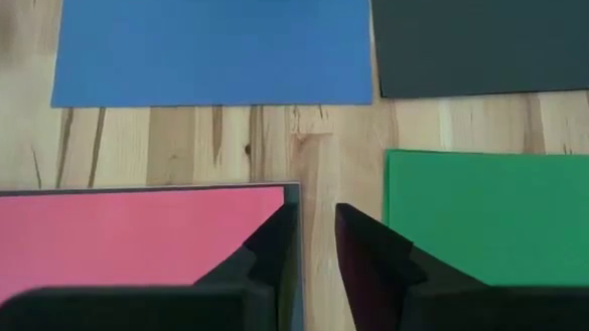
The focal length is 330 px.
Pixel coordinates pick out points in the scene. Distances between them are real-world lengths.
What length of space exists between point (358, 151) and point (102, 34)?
0.27 meters

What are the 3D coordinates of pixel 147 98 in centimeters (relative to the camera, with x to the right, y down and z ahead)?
(-13.8, -6.3, 30.1)

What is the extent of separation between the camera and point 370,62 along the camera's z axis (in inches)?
11.69

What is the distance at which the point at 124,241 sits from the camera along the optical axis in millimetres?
280

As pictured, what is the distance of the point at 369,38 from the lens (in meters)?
0.30

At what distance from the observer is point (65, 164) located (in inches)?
11.66

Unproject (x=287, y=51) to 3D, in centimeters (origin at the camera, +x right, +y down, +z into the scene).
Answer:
(-0.7, -10.6, 30.2)

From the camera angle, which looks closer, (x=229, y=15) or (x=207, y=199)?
(x=207, y=199)

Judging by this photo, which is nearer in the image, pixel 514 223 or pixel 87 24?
pixel 514 223

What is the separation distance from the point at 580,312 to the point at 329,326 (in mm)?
258

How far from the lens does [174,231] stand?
0.919 ft

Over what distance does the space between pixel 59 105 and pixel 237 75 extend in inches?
6.81

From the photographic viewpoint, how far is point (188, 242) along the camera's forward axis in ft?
0.91

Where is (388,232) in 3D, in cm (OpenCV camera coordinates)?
(2.4, 1.7, 8.3)

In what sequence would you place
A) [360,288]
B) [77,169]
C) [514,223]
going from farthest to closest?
[77,169] → [514,223] → [360,288]

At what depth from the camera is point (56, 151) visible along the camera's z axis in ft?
0.98

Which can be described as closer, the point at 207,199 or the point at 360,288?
the point at 360,288

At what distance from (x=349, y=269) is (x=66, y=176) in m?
0.30

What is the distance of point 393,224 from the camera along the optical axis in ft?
0.90

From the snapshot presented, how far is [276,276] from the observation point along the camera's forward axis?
6.1 cm

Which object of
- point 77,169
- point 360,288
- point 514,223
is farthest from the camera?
point 77,169

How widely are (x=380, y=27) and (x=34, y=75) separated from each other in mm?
335

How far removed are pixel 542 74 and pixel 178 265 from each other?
357 millimetres
